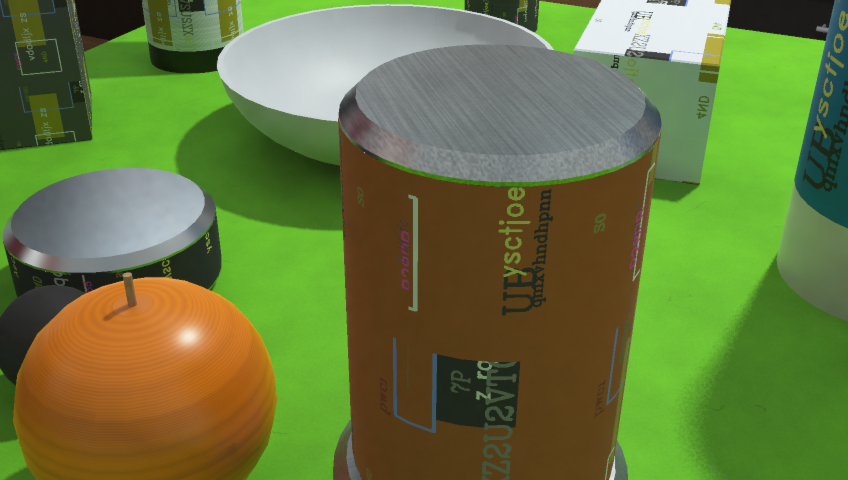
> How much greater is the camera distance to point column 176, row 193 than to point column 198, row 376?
14.5 centimeters more distance.
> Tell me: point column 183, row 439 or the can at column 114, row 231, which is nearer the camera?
I'd say point column 183, row 439.
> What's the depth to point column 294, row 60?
Around 57.8 centimeters.
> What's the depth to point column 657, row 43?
Approximately 49.0 centimeters.
